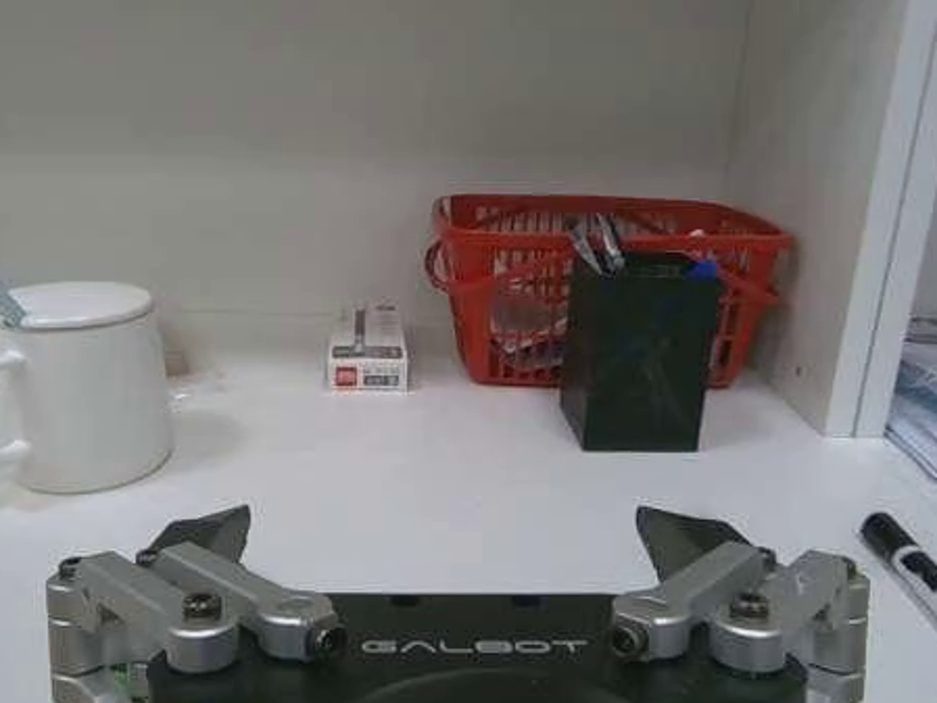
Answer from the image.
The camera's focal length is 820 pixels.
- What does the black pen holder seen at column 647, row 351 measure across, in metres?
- Roughly 0.084 metres.
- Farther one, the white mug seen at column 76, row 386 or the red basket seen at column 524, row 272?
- Looks like the red basket.
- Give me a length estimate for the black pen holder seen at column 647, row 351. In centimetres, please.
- I'd say 12.4 centimetres.
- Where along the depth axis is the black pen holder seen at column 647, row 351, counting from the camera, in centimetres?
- Somewhere near 47.2 centimetres.
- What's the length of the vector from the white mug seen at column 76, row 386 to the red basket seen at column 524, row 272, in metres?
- Around 0.285 metres.
